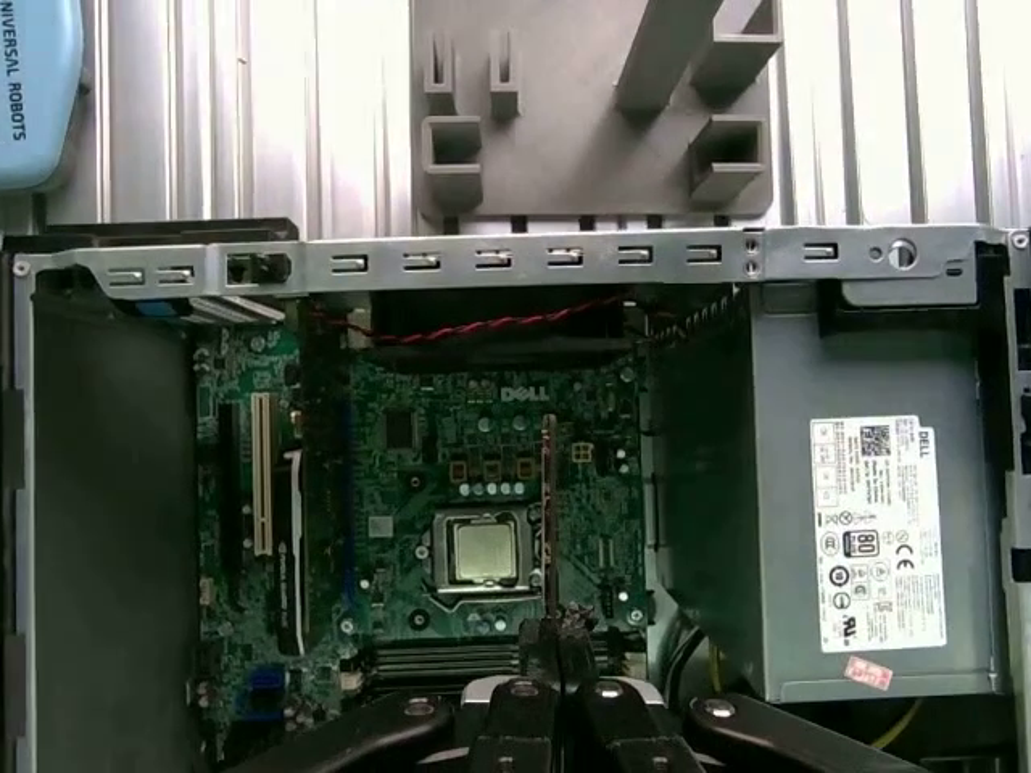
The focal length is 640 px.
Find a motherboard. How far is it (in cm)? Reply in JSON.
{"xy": [380, 500], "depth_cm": 35.0}
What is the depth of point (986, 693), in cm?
21.3
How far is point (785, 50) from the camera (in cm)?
37.7
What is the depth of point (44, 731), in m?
0.22
